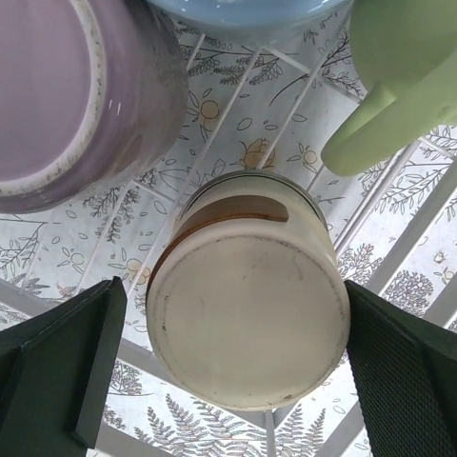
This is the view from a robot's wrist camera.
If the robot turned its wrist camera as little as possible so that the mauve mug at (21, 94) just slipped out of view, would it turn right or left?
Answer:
Right
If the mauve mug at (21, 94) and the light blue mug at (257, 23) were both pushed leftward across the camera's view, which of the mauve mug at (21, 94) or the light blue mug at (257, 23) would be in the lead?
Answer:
The mauve mug
